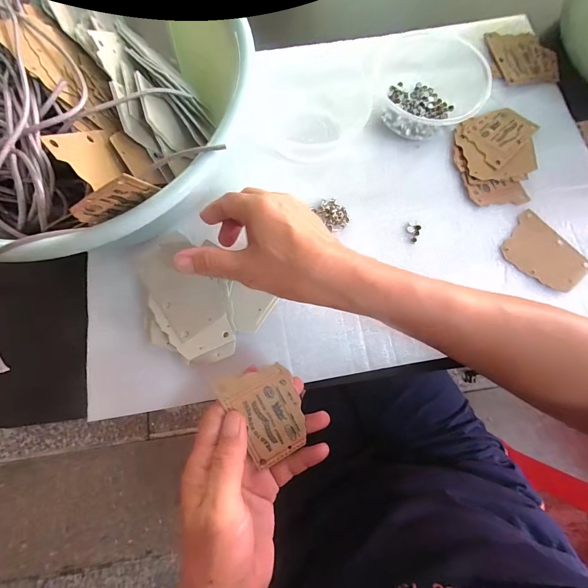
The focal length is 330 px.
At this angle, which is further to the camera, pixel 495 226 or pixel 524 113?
pixel 524 113

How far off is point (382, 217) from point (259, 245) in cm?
15.6

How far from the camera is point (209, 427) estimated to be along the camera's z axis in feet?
0.793

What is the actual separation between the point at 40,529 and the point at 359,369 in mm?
1138

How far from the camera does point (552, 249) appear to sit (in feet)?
1.033

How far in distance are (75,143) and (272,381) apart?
22.4 centimetres

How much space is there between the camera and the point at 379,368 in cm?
28.8

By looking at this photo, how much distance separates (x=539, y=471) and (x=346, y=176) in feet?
3.005

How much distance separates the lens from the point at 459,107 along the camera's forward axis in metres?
0.354

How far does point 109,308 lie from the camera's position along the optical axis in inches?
12.03

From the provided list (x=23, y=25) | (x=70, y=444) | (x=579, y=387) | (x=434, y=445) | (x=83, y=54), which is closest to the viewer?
(x=579, y=387)

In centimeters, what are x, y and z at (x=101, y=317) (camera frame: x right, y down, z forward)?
(-17.7, 2.2, 30.4)

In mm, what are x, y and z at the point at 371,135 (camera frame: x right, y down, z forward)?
(81, -165, 344)

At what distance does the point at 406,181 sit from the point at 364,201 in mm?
50

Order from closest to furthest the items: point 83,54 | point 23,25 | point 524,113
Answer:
point 23,25, point 83,54, point 524,113

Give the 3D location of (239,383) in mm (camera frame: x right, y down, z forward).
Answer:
(-42, 68, 253)

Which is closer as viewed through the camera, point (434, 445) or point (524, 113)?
point (524, 113)

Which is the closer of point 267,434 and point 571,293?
point 267,434

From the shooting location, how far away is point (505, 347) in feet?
0.716

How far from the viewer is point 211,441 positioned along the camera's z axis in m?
0.237

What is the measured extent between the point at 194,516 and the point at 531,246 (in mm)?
360

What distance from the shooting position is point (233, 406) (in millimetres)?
248

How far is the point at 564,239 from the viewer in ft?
1.053
